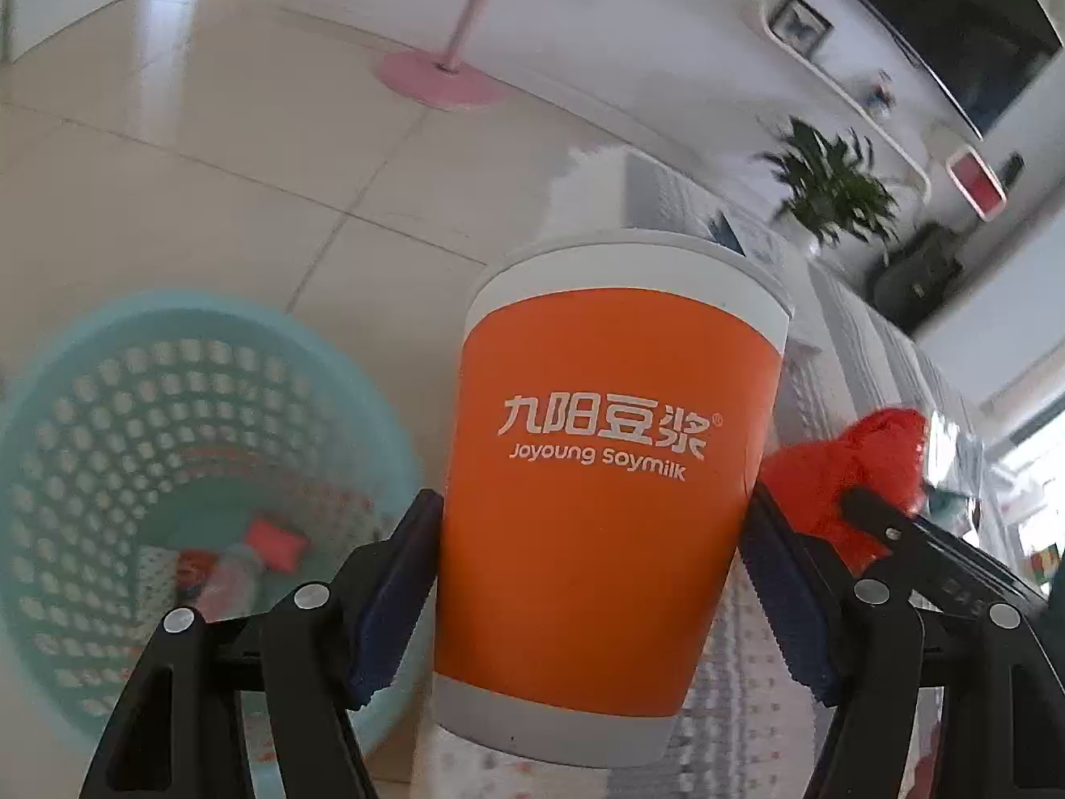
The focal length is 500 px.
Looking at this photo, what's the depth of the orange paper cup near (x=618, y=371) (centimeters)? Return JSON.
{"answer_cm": 9.0}
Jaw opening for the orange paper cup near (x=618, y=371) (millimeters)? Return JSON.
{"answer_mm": 62}
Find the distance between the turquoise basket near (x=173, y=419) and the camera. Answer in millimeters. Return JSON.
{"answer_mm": 254}
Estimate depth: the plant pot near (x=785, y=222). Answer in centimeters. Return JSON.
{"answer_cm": 150.5}
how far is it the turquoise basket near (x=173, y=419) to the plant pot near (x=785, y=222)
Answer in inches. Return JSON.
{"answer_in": 64.5}
